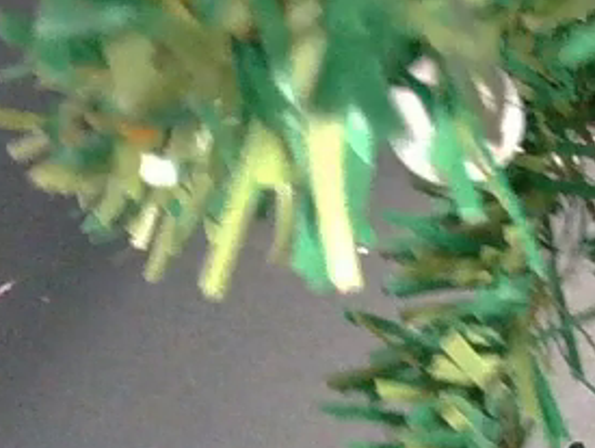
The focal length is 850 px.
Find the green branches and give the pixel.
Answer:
[544,113]

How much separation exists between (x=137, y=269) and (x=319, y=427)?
68 millimetres

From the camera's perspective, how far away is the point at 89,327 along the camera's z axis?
9.55 inches

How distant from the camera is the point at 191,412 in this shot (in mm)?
242

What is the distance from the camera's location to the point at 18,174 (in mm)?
244

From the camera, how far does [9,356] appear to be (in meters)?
0.24

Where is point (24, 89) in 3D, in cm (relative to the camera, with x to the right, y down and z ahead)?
(-7.6, -3.8, 24.5)

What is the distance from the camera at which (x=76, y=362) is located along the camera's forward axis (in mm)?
242

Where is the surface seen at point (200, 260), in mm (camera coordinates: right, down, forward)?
(-27, 10, 244)

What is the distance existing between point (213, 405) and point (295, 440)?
2.5cm

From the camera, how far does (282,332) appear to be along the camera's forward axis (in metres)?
0.24

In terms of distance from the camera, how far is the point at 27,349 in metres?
0.24

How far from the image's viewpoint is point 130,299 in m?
0.24
